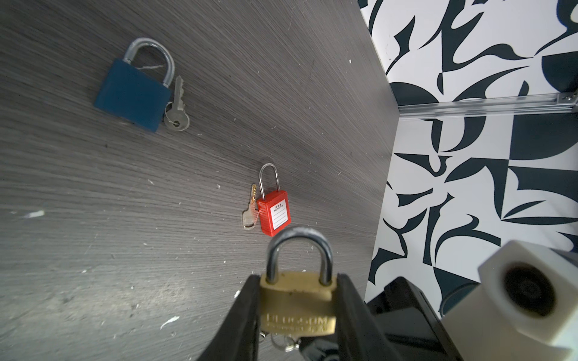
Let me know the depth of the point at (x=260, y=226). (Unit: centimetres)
26.8 cm
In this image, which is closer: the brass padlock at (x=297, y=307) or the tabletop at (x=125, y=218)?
The brass padlock
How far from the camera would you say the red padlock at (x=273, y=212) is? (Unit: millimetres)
256 mm
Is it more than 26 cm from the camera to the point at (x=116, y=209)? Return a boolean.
False
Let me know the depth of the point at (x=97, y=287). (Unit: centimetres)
15.1 cm
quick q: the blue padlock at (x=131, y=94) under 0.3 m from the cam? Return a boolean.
True
